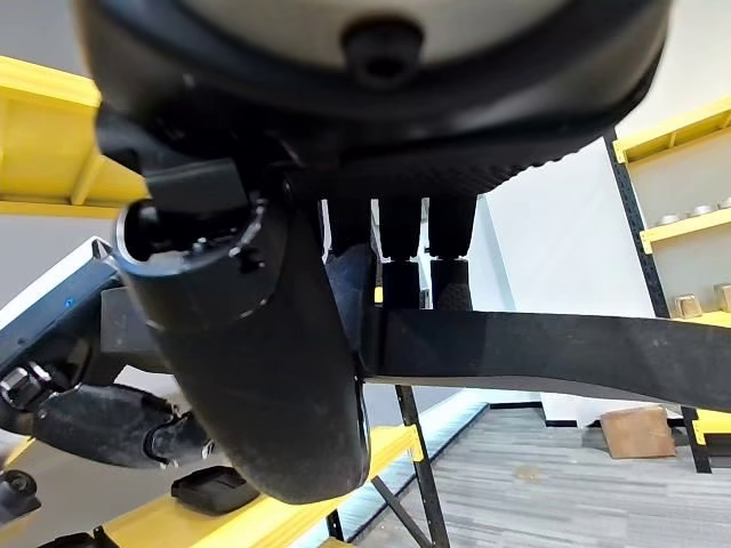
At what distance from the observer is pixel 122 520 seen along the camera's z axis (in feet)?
2.234

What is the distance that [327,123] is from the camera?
0.049 metres

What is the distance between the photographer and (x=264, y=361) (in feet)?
0.209

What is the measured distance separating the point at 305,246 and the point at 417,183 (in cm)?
2.4

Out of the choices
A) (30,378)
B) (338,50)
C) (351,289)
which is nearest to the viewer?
(338,50)

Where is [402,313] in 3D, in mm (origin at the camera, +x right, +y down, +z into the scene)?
(11, 8, 92)

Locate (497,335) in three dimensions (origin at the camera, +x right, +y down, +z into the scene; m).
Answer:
(0.034, 0.013, 0.087)

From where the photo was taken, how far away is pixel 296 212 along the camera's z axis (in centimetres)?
6.0

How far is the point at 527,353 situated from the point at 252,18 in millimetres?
84

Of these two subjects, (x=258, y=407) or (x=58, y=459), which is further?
(x=58, y=459)

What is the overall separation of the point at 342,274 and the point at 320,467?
0.049 metres

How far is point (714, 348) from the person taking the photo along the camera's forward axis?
0.271 feet

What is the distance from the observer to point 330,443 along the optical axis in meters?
0.079

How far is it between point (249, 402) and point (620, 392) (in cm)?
8.6

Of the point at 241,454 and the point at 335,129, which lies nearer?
the point at 335,129

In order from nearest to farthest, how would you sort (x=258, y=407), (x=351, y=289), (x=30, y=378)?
(x=258, y=407)
(x=351, y=289)
(x=30, y=378)

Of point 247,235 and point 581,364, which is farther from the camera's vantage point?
point 581,364

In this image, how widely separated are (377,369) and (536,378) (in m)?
0.039

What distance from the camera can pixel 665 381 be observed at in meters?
0.082

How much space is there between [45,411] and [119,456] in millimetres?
43

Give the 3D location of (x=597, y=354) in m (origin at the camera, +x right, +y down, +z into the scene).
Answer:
(0.057, 0.017, 0.084)

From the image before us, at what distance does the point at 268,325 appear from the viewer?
0.061m

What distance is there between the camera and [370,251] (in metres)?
0.106
